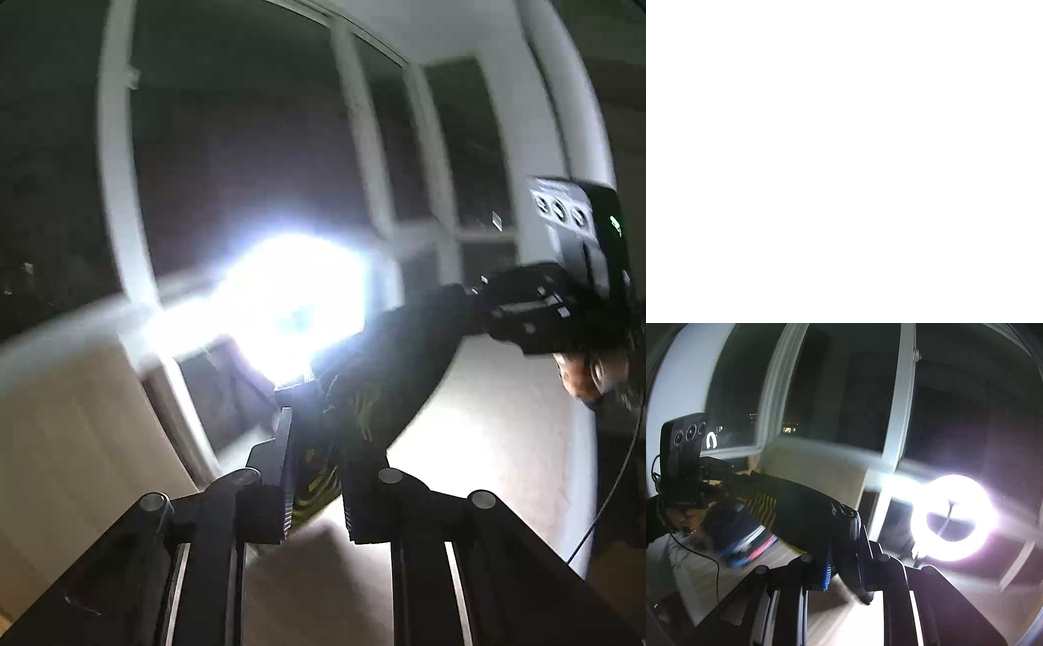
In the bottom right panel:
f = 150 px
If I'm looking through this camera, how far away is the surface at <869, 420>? Around 52.6 cm
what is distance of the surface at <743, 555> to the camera Around 43.6 cm
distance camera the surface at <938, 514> Around 43.7 cm
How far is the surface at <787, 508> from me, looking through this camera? Around 14.8 cm
